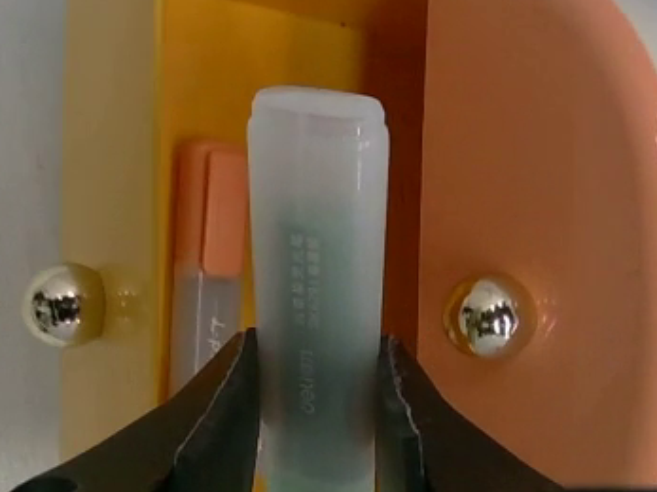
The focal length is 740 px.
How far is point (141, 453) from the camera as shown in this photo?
0.085m

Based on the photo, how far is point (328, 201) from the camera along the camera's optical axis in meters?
0.127

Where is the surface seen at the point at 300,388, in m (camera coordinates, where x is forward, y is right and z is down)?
(0.139, -0.005, 0.027)

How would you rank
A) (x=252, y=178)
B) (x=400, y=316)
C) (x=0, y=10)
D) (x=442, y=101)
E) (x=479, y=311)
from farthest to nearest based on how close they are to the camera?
(x=0, y=10) > (x=400, y=316) > (x=442, y=101) > (x=479, y=311) > (x=252, y=178)

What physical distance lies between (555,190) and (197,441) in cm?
12.1

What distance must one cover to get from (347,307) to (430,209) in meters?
0.085

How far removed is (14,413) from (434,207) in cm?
21.5

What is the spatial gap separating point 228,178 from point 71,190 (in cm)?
6.4

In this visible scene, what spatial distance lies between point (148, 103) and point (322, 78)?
10.9 cm

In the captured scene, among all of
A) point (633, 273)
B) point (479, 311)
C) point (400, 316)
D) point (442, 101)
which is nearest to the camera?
point (633, 273)

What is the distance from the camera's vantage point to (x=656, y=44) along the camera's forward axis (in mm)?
171

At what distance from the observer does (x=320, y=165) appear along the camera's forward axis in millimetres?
126

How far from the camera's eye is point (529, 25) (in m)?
0.184

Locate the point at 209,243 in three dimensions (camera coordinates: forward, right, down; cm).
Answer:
(18.4, -2.9, -0.1)

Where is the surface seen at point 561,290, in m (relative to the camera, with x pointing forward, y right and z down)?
(0.178, 0.056, 0.011)

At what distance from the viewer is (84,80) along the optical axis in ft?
0.702

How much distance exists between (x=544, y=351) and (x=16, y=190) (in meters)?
0.236

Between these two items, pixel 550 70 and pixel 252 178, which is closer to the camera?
pixel 252 178

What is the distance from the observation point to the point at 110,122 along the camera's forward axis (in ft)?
0.638

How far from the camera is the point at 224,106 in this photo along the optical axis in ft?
0.819

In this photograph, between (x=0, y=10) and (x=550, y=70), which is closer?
(x=550, y=70)

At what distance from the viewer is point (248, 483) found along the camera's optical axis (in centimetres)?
11.9

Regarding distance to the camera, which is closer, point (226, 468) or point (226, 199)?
point (226, 468)
